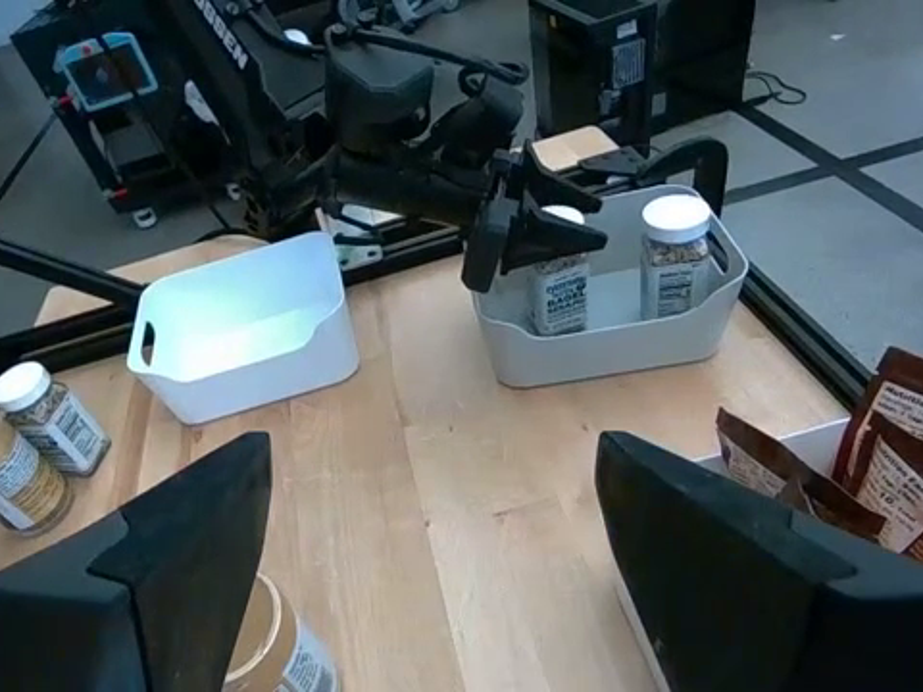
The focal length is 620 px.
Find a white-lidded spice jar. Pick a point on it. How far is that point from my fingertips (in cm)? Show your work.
Where the fingertips would meet: pixel (435, 455), depth ≈ 10.9 cm
White-lidded spice jar: pixel (47, 414), depth ≈ 51.2 cm
Forward = object depth − fingertip depth = 51.2 − 10.9 = 40.3 cm
Right of the fingertips ≈ -28.3 cm
Down from the fingertips ≈ 3.5 cm
Distance = √(forward² + right² + down²) = √(40.3² + (-28.3)² + 3.5²) = 49.4 cm
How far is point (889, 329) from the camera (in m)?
1.46
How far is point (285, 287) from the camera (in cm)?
63.0
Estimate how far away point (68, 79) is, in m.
2.41
